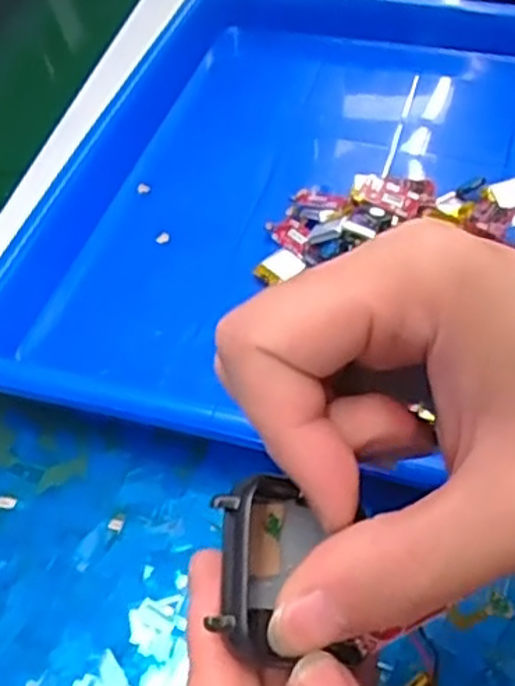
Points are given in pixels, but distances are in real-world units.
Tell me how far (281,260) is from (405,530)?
0.784 ft

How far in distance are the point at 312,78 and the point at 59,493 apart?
13.29 inches

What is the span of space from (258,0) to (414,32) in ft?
0.341

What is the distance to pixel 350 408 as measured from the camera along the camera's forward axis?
0.592ft

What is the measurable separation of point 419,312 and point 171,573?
0.609 ft

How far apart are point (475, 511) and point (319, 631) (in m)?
0.039

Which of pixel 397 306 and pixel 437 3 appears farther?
pixel 437 3

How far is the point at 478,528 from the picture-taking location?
6.19 inches

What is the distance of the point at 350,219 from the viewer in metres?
0.382

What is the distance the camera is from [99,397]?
32.3 cm

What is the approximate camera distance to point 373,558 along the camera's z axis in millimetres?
157

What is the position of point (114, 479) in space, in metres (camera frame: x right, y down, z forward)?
(-0.058, 0.056, 0.333)

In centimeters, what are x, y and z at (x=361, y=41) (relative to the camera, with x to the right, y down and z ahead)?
(6.6, -19.2, 50.4)

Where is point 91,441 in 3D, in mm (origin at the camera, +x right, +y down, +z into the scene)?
(-70, 42, 345)

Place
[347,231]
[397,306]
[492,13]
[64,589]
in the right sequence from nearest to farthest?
[397,306], [64,589], [347,231], [492,13]

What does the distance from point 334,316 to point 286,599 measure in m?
0.058

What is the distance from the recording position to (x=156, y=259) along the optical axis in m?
0.402

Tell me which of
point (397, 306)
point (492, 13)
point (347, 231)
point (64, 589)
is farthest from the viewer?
point (492, 13)

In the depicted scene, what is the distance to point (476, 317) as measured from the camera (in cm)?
15.9

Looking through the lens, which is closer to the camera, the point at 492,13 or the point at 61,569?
the point at 61,569

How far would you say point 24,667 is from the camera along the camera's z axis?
28.6 cm

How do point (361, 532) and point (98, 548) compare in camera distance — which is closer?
point (361, 532)

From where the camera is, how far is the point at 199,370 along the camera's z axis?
1.165 ft
